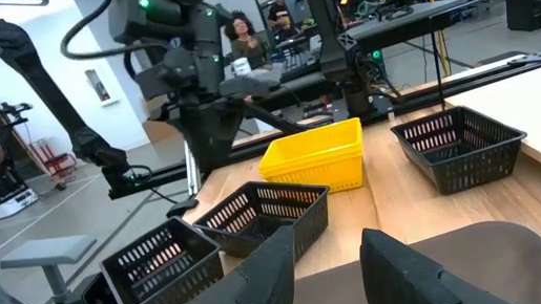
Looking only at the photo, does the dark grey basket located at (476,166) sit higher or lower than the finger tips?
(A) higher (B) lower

A

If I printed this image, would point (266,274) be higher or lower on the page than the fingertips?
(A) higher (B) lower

B

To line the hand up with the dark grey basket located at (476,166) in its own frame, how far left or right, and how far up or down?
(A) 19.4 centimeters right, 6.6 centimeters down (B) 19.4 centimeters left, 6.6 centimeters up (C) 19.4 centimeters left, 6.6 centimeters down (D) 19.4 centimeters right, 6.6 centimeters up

A

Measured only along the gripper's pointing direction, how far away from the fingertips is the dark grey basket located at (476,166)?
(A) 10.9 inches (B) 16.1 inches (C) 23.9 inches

A

